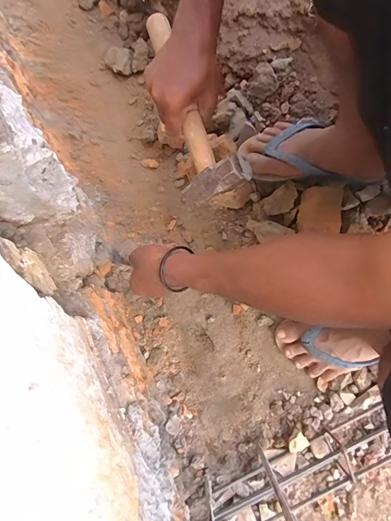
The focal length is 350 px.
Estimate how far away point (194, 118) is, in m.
0.43
